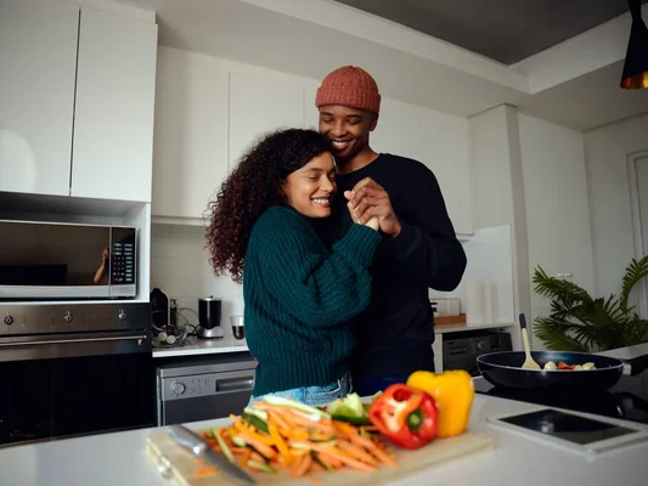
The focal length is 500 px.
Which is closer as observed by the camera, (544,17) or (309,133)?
(309,133)

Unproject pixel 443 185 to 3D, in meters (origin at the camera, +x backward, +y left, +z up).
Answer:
(-3.53, -0.84, 0.40)

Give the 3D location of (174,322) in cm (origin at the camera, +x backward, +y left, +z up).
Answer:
(-265, 78, -42)

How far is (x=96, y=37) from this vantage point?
2.09 m

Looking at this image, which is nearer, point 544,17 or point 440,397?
point 440,397

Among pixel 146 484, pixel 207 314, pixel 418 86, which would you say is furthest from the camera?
pixel 418 86

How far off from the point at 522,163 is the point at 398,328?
9.57ft

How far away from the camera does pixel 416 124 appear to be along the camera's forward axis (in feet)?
11.1

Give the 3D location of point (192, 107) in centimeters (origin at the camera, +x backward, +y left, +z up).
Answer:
(-254, 66, 68)

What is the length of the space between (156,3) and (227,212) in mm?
1501

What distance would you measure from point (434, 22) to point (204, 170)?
1608mm

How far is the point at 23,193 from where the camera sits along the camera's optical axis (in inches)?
75.8

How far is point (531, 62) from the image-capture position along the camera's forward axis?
336cm

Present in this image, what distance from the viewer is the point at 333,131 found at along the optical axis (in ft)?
4.16

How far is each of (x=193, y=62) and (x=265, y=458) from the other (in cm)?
238

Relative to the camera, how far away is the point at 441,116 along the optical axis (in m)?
3.57

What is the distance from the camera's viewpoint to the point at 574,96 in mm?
3433

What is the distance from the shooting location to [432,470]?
61 centimetres

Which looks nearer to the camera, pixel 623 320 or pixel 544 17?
pixel 544 17

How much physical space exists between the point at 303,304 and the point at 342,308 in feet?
0.22

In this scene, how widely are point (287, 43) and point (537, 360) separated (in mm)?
1985

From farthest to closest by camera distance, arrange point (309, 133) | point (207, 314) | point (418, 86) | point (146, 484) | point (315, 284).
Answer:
point (418, 86), point (207, 314), point (309, 133), point (315, 284), point (146, 484)

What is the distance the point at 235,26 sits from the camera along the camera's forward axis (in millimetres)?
2373
